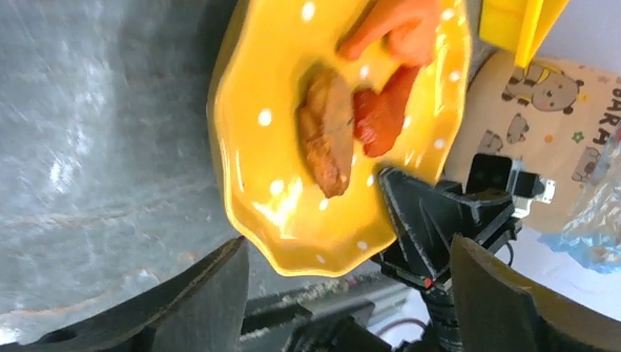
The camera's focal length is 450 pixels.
Prompt: Estimate depth: the spot at (585, 138). Report lengths in mm. Tell me briefly.
Response: The spot at (585, 138) appears at a camera distance of 463mm.

Prompt: Figure out whether the spot at (460, 304) or the spot at (484, 323) is nearer the camera. Use a full sentence.
Response: Comparing the spot at (484, 323) and the spot at (460, 304), the smaller distance from the camera belongs to the spot at (484, 323).

Prompt: Figure out whether the spot at (304, 146) or the spot at (493, 292) is nearer the camera. Use a full sentence.
Response: Measured from the camera, the closer of the spot at (493, 292) and the spot at (304, 146) is the spot at (493, 292).

Prompt: From the camera, how far is the spot at (295, 133) (mm)? Tell me briefly.
Response: The spot at (295, 133) lies at roughly 232mm from the camera.

Prompt: Need depth of the spot at (24, 25) from the camera. Report lengths in mm. Use a full sentence.
Response: Relative to the camera, the spot at (24, 25) sits at a depth of 148mm.

Prompt: Judging from the image, how far is the spot at (460, 304) from the spot at (585, 138) (mm)? Use a full sentence.
Response: The distance of the spot at (460, 304) from the spot at (585, 138) is about 431mm.

Prompt: Now find how far the spot at (24, 25) is from the spot at (493, 292). Report lengths in mm. Use a full sentence.
Response: The estimated distance from the spot at (24, 25) to the spot at (493, 292) is 155mm.

